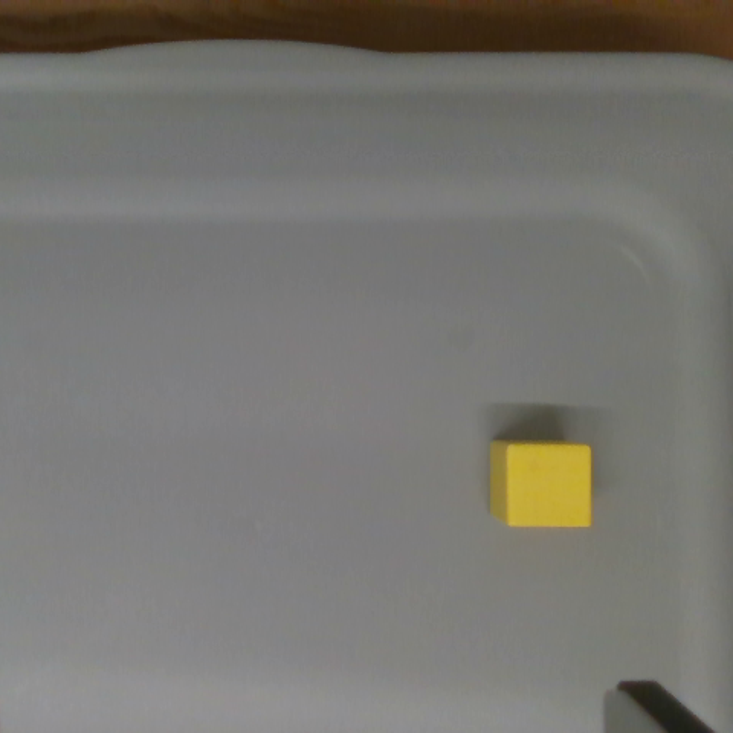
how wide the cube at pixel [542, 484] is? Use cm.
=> Maybe 5.5cm.
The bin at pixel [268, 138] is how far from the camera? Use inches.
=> The depth is 21.0in.
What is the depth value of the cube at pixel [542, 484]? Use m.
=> The depth is 0.486m.
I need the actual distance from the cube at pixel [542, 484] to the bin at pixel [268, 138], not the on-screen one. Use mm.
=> Somewhere around 245mm.
